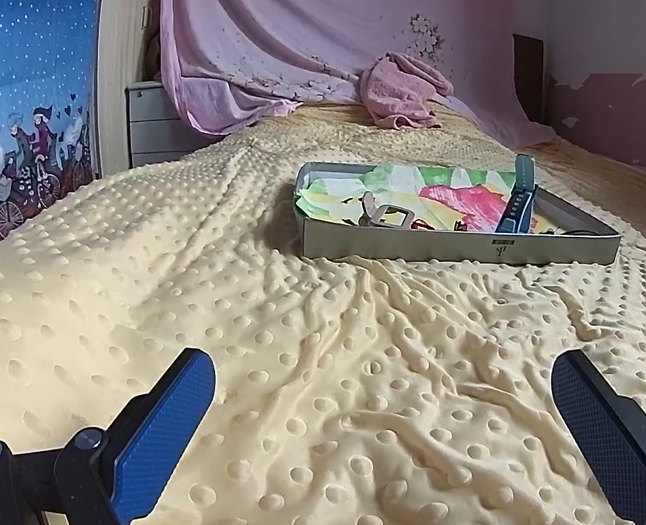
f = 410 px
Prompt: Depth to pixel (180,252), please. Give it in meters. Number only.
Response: 0.327

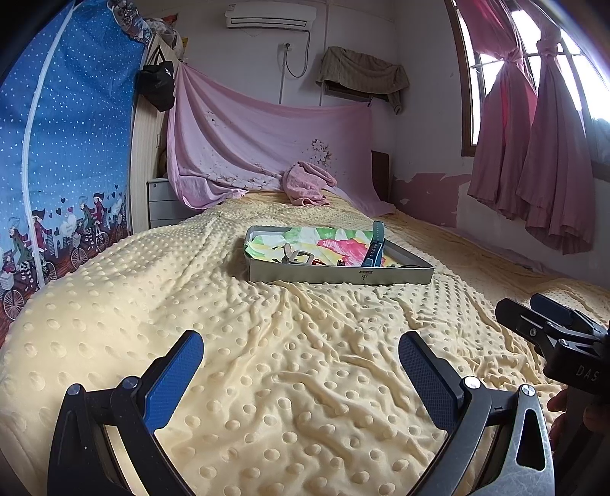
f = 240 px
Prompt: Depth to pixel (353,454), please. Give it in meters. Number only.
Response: 0.123

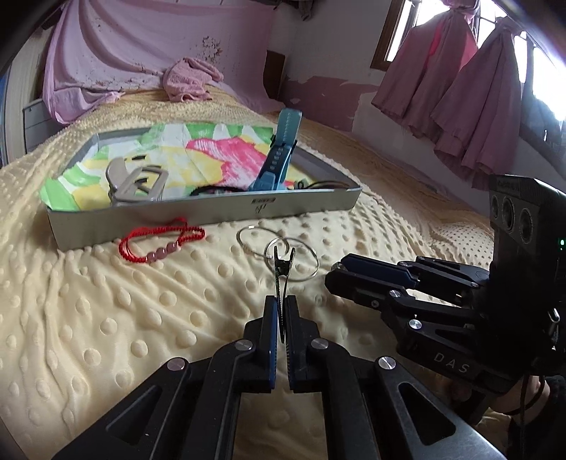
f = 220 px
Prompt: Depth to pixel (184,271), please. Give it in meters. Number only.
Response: 0.132

